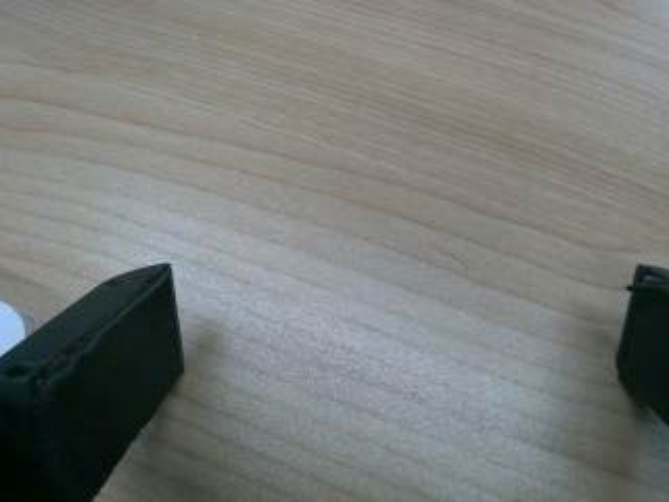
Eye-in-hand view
Q1. Answer this for the image: the spot at (375, 126) closer to the camera than the spot at (538, 463)?
A: Yes B: No
A1. B

Q2. Answer this for the image: the spot at (578, 331) closer to the camera than the spot at (122, 415)?
A: No B: Yes
A2. A

Q3. How far away from the viewer does the spot at (663, 166) sit?
A: 7 inches B: 3 inches C: 4 inches
A3. C

Q4. distance camera the spot at (189, 341)
A: 7 inches B: 2 inches C: 4 inches
A4. C

Q5. How long would a straight line from the spot at (375, 126) to the spot at (538, 463) be?
A: 5 inches B: 3 inches
A5. B

Q6. At what distance from the camera does the spot at (111, 187) appear?
A: 12 inches B: 19 inches C: 7 inches D: 5 inches
A6. D

